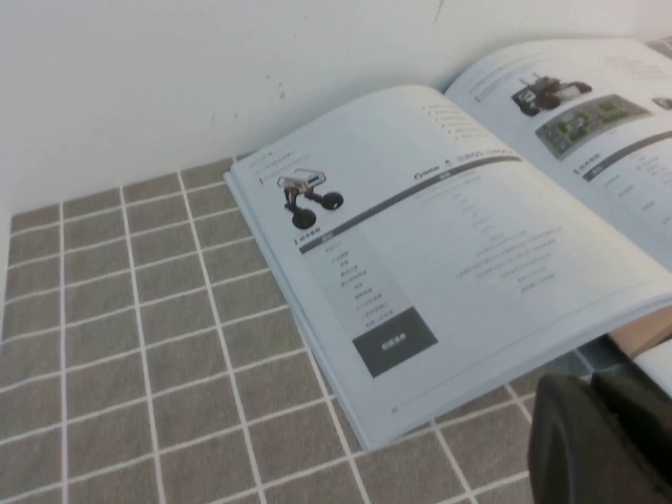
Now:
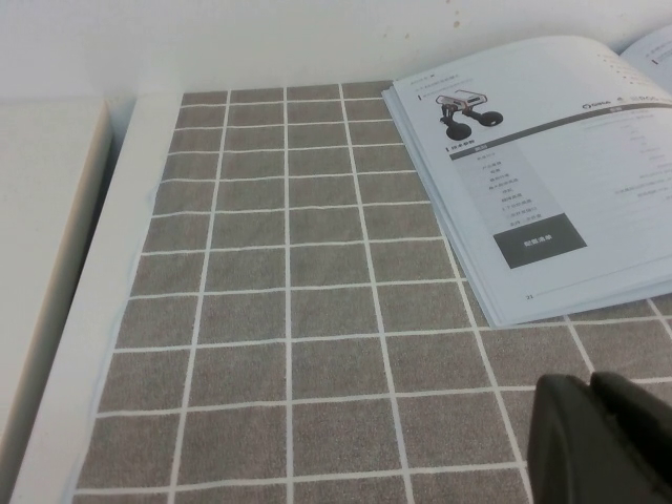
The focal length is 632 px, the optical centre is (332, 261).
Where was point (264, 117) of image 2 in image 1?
[103, 230]
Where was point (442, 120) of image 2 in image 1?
[286, 206]
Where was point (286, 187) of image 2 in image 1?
[138, 319]
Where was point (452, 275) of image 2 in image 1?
[320, 394]
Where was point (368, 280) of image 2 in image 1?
[238, 421]
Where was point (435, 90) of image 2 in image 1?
[275, 171]
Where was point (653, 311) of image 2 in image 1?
[510, 394]
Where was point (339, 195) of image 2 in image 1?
[196, 318]
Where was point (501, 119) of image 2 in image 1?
[342, 200]
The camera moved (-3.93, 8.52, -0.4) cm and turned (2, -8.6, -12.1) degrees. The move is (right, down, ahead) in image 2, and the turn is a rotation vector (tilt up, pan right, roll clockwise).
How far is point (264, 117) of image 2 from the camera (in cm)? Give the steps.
In image 1: (103, 230)
Lens distortion: small
Without the rotation = (103, 230) rotated by (-2, 8.6, 12.1) degrees = (214, 217)
Parallax in y = 217 - 117 = 100 px
Pixels from centre = 217 - 261 = -44 px
Depth = (focal length × move down - pixels from centre × move ahead) / parallax = (632 × 8.52 - (-44) × (-0.4)) / 100 = (5384.64 - 17.6) / 100 = 5367.04 / 100 = 53.7 cm
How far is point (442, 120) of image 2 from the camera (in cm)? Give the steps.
In image 1: (286, 206)
Lens distortion: small
Without the rotation = (286, 206) rotated by (-2, 8.6, 12.1) degrees = (391, 230)
Parallax in y = 230 - 120 = 110 px
Pixels from centre = 230 - 261 = -31 px
Depth = (focal length × move down - pixels from centre × move ahead) / parallax = (632 × 8.52 - (-31) × (-0.4)) / 110 = (5384.64 - 12.4) / 110 = 5372.24 / 110 = 48.8 cm
